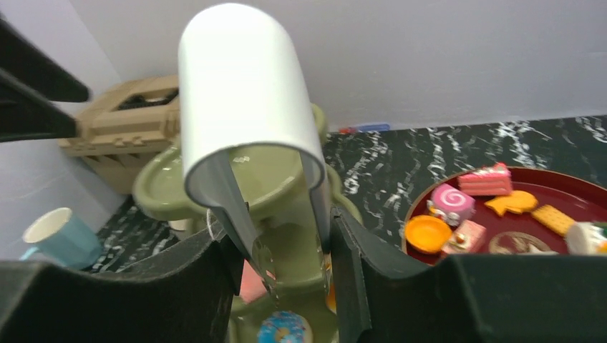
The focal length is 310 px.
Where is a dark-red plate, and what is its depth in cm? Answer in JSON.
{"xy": [561, 191], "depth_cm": 46.5}
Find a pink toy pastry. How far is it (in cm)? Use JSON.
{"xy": [487, 181], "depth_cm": 47.6}
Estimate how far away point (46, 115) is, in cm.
19.7
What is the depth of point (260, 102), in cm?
7.0
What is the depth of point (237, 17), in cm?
8.0
